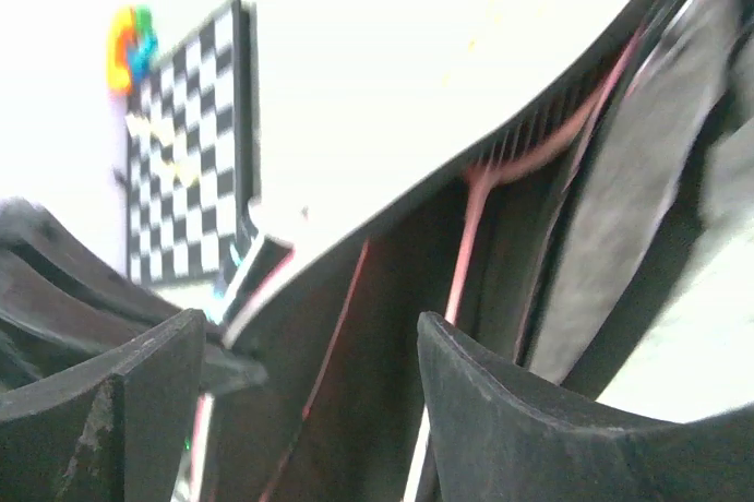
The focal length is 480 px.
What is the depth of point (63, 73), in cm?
72.6
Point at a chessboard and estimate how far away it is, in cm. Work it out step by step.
Position in the image: (189, 104)
Edges: (189, 36), (191, 280)
Size in pixels = √((191 - 189)² + (280 - 36)²) = 244 px
True size ≈ 31.0 cm
Distance from the camera = focal length · true size / size in pixels = 480 · 31.0 / 244 = 61.0 cm
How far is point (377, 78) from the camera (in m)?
0.396
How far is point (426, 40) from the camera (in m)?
0.362
